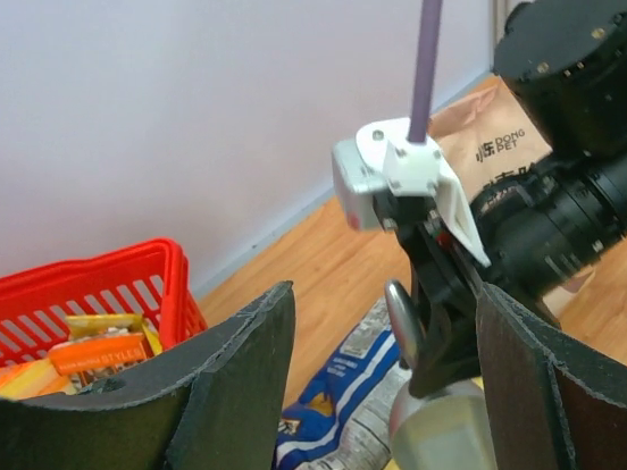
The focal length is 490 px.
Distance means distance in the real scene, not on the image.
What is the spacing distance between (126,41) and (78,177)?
16.3 centimetres

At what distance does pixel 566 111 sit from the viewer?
0.591 feet

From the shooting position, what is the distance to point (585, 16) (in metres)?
0.17

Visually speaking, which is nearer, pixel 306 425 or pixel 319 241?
pixel 306 425

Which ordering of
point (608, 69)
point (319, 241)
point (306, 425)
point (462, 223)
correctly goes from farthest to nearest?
point (319, 241) → point (306, 425) → point (462, 223) → point (608, 69)

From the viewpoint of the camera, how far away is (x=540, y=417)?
0.272 feet

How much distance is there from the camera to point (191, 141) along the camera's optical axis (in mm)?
665

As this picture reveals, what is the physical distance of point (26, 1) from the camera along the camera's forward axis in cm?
50.4

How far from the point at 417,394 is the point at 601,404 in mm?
254

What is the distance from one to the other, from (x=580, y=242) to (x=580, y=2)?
0.11 meters

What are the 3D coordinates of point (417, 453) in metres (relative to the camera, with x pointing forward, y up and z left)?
(0.331, -0.151, -0.072)

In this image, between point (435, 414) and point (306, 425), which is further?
point (306, 425)

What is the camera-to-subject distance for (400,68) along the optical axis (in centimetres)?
83.2

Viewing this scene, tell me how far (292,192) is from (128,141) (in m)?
0.27

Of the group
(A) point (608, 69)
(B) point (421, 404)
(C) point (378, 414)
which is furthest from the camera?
(C) point (378, 414)

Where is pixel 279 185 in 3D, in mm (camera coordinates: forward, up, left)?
(787, 77, 49)

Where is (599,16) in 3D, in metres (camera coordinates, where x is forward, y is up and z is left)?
(0.163, 0.080, -0.103)

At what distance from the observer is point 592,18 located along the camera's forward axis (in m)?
0.17

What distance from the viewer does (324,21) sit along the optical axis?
70.3cm

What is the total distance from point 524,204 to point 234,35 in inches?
20.13

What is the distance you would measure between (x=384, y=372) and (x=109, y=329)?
27.8cm

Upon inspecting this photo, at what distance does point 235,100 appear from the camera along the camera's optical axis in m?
0.68
